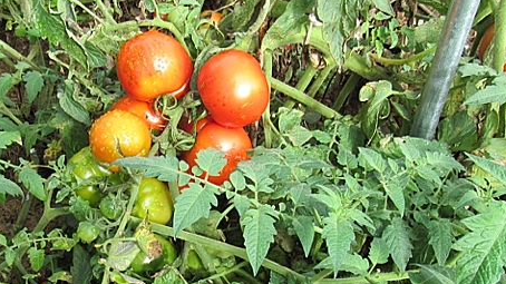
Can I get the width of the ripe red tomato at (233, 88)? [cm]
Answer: 7.0 centimeters.
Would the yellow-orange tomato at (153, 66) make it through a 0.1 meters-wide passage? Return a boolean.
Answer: True
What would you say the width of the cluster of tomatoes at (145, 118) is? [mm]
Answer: 155 millimeters.
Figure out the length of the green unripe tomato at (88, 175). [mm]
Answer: 55 millimeters.
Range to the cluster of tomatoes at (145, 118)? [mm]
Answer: 837 millimeters.
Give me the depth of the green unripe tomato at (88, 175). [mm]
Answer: 844 millimeters.
